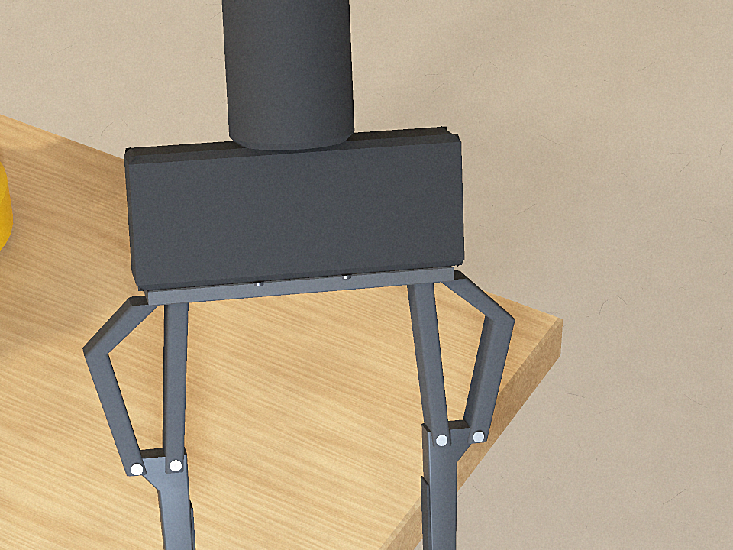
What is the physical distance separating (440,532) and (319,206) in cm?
14.5

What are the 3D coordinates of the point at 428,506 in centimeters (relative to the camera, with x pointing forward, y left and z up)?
(81.5, -2.5, -9.3)

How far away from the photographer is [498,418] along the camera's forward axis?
1040 mm

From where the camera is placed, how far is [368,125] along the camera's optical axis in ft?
8.548

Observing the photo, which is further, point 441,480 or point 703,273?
point 703,273

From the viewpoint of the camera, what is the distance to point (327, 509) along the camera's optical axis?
97.5 cm

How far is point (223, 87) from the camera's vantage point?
267.4cm

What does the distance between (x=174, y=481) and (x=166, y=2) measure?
2.101m

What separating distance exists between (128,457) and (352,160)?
14.4 cm

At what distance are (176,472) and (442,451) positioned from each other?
0.349 ft

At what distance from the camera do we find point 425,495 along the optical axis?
81.6 cm

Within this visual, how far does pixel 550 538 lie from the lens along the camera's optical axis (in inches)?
81.13

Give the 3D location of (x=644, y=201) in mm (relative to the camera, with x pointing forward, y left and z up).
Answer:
(2480, -338, 90)

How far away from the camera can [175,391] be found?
782 millimetres

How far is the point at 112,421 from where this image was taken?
781 millimetres

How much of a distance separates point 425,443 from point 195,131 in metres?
1.821

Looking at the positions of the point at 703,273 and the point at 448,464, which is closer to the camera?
the point at 448,464

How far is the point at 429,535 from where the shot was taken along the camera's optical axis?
81.8 cm

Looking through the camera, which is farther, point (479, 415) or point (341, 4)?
point (479, 415)

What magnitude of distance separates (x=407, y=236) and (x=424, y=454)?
0.094 meters

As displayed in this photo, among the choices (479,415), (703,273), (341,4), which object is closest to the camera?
(341,4)

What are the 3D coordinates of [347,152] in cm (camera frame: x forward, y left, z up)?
(77.1, 0.7, 4.6)

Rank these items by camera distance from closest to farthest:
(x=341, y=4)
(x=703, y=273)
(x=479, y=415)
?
1. (x=341, y=4)
2. (x=479, y=415)
3. (x=703, y=273)
